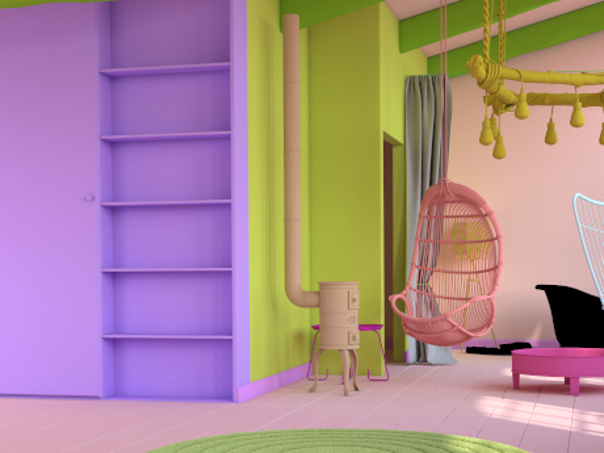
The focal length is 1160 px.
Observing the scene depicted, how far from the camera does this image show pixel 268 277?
8808 millimetres

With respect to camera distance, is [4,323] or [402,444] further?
[4,323]

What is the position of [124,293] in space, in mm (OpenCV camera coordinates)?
(-1297, 488, 8442)

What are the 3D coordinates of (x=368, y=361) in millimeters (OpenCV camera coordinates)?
(569, 1163, 9978)

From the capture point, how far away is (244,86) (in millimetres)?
8290

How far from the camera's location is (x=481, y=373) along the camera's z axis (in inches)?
397

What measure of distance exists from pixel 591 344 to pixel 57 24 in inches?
242

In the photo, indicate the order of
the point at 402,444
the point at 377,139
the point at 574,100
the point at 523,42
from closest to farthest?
the point at 402,444, the point at 574,100, the point at 377,139, the point at 523,42

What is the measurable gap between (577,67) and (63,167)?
21.8ft

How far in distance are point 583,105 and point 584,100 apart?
0.17 feet

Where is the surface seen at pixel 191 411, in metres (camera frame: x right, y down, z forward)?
(-0.72, 1.21, 7.52)

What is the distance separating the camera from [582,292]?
1220cm

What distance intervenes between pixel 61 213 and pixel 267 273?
5.25 ft

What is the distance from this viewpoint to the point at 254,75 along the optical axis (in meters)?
8.53

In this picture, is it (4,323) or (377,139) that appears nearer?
(4,323)

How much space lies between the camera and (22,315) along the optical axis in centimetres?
834

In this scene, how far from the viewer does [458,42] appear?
12.7 m

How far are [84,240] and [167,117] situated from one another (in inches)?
42.0

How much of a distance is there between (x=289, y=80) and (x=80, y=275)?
2109 mm

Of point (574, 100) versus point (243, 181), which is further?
point (574, 100)

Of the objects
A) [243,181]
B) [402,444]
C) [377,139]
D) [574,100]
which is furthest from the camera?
[377,139]

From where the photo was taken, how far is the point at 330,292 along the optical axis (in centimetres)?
851

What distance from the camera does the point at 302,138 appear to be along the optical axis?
9.94 metres
